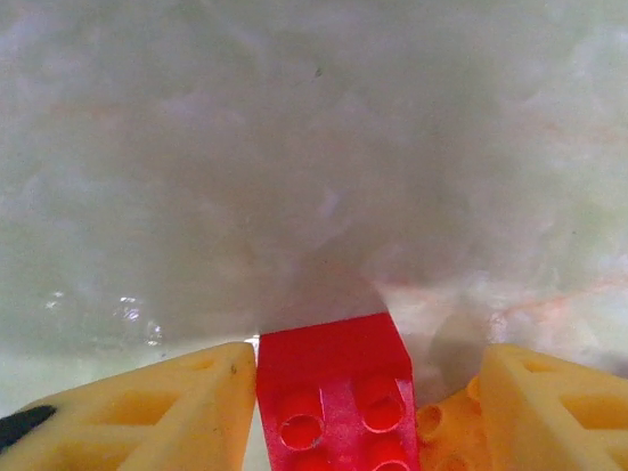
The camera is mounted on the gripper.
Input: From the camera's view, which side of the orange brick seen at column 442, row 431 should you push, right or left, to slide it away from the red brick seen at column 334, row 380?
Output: left
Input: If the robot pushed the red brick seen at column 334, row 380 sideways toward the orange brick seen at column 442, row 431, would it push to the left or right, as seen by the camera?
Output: right
